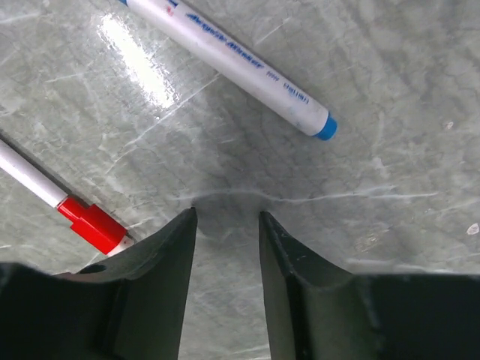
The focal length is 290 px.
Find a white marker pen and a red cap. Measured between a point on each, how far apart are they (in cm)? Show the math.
White marker pen: pixel (170, 15), depth ≈ 10.3 cm
Red cap: pixel (94, 224), depth ≈ 14.8 cm
Offset in the image plane ≈ 9.4 cm
Depth offset = 14.8 − 10.3 = 4.5 cm
Total distance = √(offset in the image plane² + depth offset²) = √(9.4² + 4.5²) = 10.4 cm
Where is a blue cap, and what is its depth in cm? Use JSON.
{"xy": [328, 130], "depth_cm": 12.0}
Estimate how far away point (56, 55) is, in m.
0.12
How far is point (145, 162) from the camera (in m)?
0.14
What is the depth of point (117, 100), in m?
0.13
